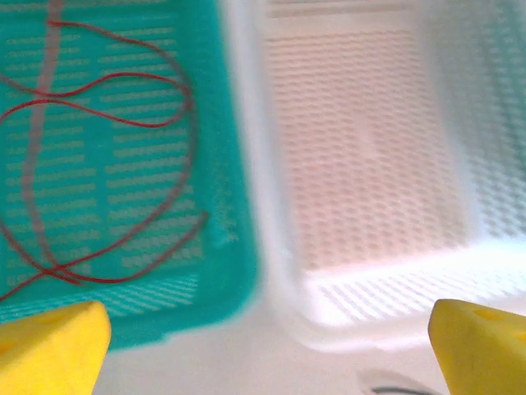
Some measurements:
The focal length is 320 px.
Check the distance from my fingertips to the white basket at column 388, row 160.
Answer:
283 mm away.
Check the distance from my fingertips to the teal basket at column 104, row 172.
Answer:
272 mm away.
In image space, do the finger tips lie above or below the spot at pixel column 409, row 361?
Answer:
The finger tips appear above the spot at pixel column 409, row 361 in the image.
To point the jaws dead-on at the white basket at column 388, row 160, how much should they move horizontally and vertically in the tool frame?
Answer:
It's 126 mm to the right and 39 mm down.
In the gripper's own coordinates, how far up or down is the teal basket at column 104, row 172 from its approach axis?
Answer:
In the tool frame, the vertical correction needed to align with the teal basket at column 104, row 172 is 41 mm down.
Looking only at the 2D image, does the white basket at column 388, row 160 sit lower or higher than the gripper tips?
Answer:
The white basket at column 388, row 160 is higher in the 2D image.
